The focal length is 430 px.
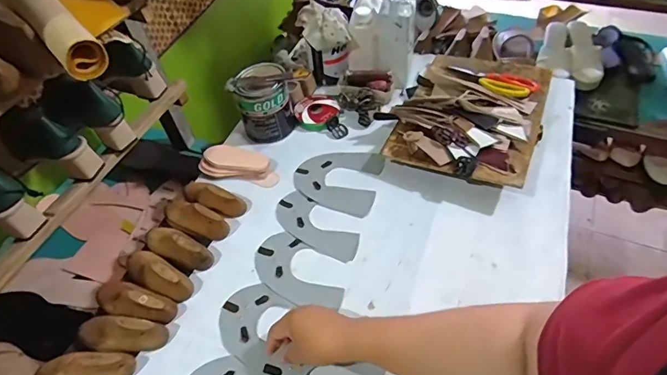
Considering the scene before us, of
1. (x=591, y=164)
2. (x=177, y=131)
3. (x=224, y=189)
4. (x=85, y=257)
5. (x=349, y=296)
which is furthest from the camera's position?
(x=591, y=164)

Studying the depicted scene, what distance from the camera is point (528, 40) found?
122.1 centimetres

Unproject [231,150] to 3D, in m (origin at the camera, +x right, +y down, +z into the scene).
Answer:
(-0.209, -0.076, 0.880)

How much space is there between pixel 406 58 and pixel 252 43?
1026mm

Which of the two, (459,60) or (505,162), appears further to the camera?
(459,60)

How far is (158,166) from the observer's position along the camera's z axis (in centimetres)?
105.5

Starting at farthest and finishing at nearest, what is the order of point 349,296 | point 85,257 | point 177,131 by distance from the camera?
point 177,131 → point 85,257 → point 349,296

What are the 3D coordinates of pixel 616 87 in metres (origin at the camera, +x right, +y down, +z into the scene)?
(0.757, -0.267, 1.121)

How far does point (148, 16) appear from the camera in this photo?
1.223m

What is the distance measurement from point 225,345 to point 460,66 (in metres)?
0.753

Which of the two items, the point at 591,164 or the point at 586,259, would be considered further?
the point at 586,259

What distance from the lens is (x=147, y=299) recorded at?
654 mm

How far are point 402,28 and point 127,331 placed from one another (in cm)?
73.9

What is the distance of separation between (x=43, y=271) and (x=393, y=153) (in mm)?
772

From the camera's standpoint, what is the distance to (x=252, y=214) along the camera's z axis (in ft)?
2.625

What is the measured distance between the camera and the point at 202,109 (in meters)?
1.557

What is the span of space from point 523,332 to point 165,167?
0.897m

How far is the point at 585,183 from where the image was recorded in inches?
55.29

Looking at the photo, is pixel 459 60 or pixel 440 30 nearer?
pixel 459 60

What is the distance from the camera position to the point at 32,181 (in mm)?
1028

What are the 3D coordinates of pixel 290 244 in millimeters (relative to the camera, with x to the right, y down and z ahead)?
(-75, 100, 750)

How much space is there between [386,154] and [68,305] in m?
0.702

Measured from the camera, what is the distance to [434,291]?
690mm
